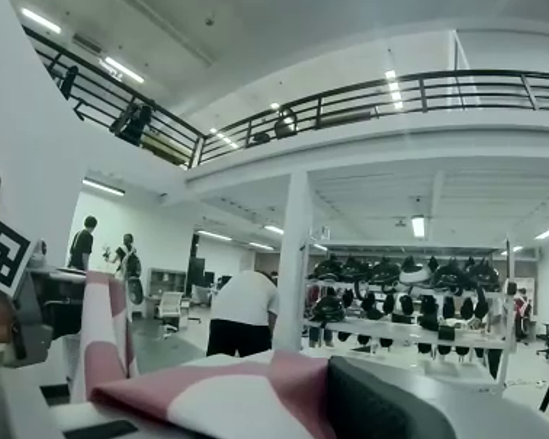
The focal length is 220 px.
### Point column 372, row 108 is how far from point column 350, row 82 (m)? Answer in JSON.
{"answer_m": 3.54}

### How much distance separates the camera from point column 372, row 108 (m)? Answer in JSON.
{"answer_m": 2.46}

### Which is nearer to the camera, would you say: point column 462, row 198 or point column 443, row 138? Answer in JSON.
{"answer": "point column 443, row 138"}

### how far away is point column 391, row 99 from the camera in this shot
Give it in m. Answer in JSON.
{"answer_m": 2.30}

